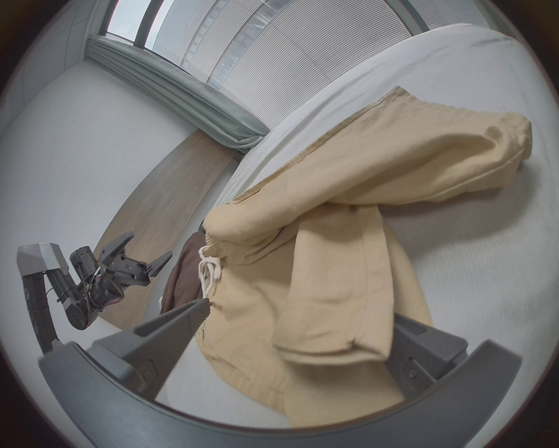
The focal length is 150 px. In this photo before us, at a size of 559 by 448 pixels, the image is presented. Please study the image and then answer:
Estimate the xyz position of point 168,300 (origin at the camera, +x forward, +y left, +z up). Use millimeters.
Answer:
(336, 310, -211)

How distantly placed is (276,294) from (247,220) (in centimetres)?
8.0

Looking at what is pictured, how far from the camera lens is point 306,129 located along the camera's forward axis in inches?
14.43

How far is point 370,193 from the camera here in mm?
82

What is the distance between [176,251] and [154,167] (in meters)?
0.582

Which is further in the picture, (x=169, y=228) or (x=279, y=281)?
(x=169, y=228)

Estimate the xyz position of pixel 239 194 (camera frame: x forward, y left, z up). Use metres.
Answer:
(0.527, 0.144, 0.109)

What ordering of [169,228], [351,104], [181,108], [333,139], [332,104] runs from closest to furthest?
[333,139]
[351,104]
[332,104]
[169,228]
[181,108]

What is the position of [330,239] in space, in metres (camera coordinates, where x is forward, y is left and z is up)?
(0.088, -0.031, -0.009)

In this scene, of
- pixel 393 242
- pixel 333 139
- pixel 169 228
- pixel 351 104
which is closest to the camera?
pixel 393 242

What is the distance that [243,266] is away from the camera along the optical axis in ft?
0.714

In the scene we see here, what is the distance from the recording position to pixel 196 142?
998mm

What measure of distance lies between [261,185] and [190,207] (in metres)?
0.752

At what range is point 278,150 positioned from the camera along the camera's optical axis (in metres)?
0.446

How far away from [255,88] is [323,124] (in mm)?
1017

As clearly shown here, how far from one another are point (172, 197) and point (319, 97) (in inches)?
38.37

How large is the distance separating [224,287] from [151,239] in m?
0.768

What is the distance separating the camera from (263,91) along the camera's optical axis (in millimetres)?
893

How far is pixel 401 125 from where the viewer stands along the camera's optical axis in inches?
4.74

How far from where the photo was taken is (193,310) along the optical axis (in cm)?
7.3

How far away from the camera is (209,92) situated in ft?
2.697

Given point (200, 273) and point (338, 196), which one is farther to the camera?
point (200, 273)

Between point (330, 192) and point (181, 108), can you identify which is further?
point (181, 108)
